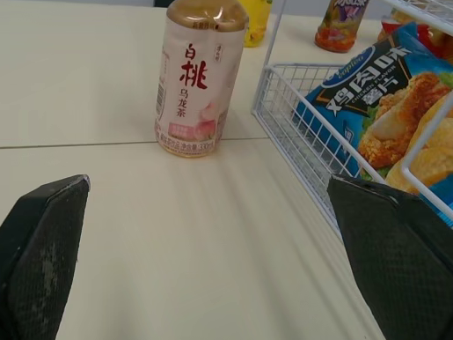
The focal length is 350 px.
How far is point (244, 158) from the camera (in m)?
0.31
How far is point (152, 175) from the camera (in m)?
0.28
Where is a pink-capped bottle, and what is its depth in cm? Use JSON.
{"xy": [207, 19], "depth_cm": 23.2}
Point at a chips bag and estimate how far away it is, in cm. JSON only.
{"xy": [381, 99], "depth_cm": 25.4}
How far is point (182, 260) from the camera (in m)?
0.22
